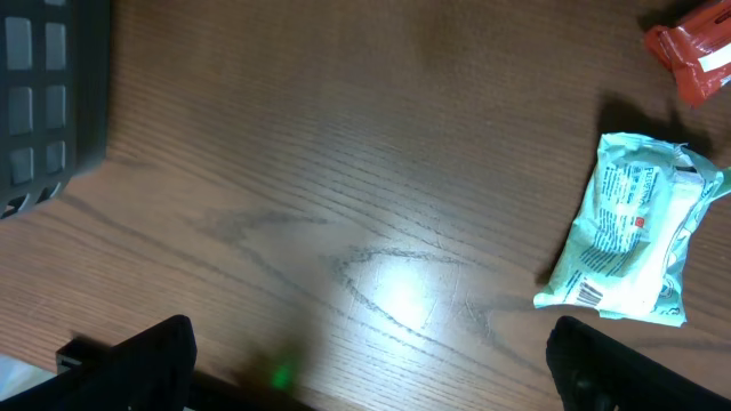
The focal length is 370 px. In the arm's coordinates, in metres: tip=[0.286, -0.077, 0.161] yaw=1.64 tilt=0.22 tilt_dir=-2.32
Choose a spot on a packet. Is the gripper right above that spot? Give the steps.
Packet: pixel (656, 183)
Spot straight below the gripper: (404, 183)
Gap right in the image ≈ 0.135 m
Gap up in the image ≈ 0.018 m
Image right, in the arm's axes = (cos(yaw), sin(yaw)) = (cos(1.64), sin(1.64)) = (-0.069, 0.998)
Image up, in the arm's axes = (-sin(yaw), cos(yaw)) = (-0.998, -0.069)
Move = gap right × image right + gap up × image up = 0.135 × (-0.069, 0.998) + 0.018 × (-0.998, -0.069) = (-0.027, 0.133) m
New position = tip + move = (0.286, -0.077) + (-0.027, 0.133) = (0.259, 0.056) m
Distance to move = √((-0.027)² + 0.133²) = 0.136 m
Lined up (within 0.02 m)? 0.136 ≥ 0.02, so no
